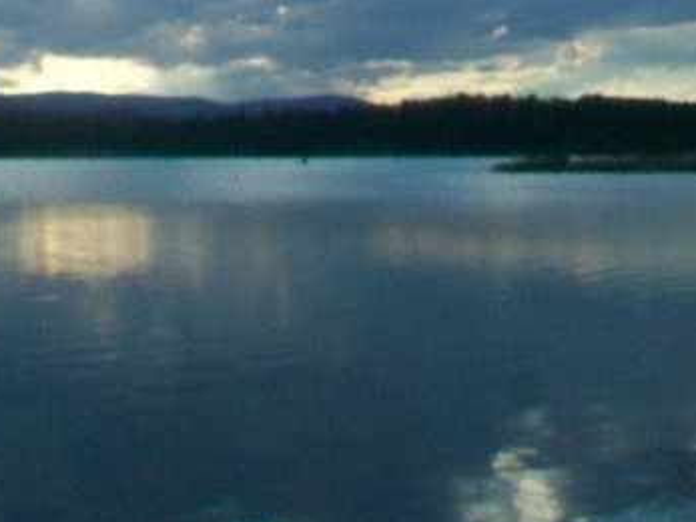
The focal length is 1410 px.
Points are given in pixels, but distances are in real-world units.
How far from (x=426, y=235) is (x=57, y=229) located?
13.3 metres

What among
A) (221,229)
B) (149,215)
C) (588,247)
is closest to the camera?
(588,247)

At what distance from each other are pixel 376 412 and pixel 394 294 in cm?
1211

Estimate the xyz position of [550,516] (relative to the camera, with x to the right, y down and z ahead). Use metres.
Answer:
(1.73, 2.18, 12.41)

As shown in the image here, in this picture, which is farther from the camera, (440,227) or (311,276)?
(440,227)

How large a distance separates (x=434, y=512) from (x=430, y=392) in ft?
18.1

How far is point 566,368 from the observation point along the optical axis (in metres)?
19.9

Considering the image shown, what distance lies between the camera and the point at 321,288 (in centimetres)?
2966

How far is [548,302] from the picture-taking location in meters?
27.4

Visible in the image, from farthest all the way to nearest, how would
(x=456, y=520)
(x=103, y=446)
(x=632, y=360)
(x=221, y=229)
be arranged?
1. (x=221, y=229)
2. (x=632, y=360)
3. (x=103, y=446)
4. (x=456, y=520)

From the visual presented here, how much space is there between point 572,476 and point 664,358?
7333mm

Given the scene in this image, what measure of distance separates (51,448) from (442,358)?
7535mm

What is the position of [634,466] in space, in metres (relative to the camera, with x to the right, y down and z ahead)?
(2.79, 2.00, 14.17)

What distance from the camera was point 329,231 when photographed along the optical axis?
155 feet

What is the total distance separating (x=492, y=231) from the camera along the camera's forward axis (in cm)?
4727

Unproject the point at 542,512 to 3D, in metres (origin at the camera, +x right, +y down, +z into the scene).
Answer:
(1.68, 2.17, 12.53)

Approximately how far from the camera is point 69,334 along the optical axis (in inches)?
903

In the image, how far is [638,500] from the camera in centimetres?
1293

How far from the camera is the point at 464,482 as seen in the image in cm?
1347

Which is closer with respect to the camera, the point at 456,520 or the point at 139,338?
the point at 456,520

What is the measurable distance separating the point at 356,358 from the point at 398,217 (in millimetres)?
35562

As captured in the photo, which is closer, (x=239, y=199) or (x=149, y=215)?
(x=149, y=215)

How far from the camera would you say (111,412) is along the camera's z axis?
54.0 ft
